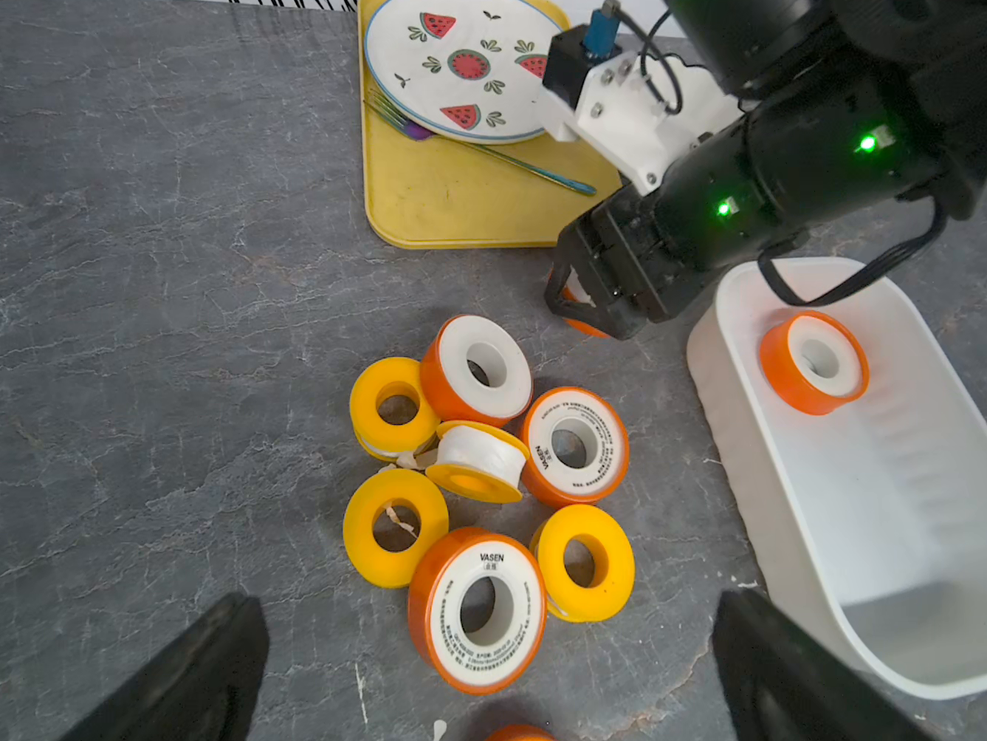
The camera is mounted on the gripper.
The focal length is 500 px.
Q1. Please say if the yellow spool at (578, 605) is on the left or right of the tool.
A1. Right.

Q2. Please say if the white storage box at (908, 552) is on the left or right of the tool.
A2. Right.

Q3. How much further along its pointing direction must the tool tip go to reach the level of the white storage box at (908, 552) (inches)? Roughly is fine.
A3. Roughly 7 in.

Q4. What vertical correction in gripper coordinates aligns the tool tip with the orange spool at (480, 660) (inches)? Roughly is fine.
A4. 6 in down.

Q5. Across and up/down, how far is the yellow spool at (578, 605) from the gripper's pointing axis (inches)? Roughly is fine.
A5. 2 in right and 6 in down.

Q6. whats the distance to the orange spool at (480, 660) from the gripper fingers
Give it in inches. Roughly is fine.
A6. Roughly 7 in.

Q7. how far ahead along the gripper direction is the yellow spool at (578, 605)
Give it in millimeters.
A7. Roughly 117 mm.

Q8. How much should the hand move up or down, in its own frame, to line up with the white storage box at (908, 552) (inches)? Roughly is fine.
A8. 8 in down.

